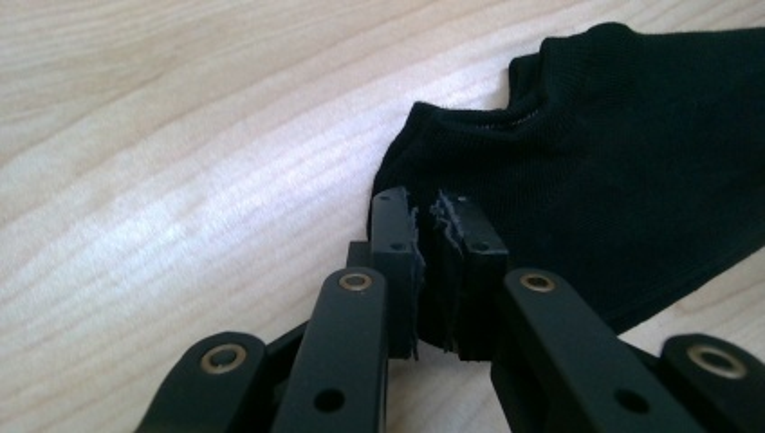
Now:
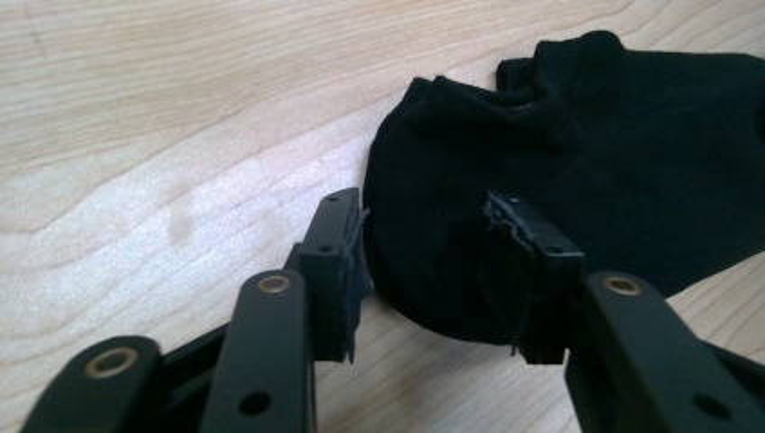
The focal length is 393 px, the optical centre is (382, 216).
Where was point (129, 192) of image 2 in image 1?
[47, 160]
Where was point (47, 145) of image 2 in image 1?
out of view
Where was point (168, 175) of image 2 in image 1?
[87, 143]
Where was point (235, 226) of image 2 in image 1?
[156, 191]
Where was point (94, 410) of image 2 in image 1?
on the gripper
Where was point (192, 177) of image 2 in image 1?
[111, 144]
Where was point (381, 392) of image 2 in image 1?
hidden
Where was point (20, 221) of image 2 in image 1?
out of view
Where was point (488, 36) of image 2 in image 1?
out of view
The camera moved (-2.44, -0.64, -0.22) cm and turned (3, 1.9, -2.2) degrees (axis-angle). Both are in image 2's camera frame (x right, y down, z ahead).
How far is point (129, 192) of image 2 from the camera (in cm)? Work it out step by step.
In image 1: (47, 160)
Lens distortion: small
Without the rotation = (47, 160) rotated by (-3, -1.9, 2.2) degrees = (28, 166)
Parallax in x = 28 - 129 = -101 px
Pixels from centre = 28 - 382 = -354 px
Depth = (focal length × move right - pixels from centre × move ahead) / parallax = (393 × (-2.44) - (-354) × (-0.22)) / (-101) = (-958.92 - 77.88) / (-101) = -1036.8 / (-101) = 10.3 cm
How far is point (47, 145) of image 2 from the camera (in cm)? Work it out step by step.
In image 1: out of view, so can't triangulate
Depth by eye ≈ 10.0 cm
